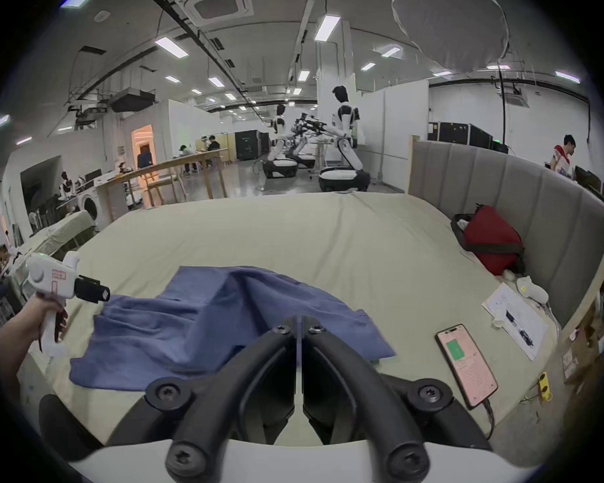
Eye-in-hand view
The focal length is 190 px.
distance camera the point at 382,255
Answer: 0.49m
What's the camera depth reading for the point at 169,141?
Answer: 4.80m
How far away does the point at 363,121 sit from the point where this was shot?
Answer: 3.13m
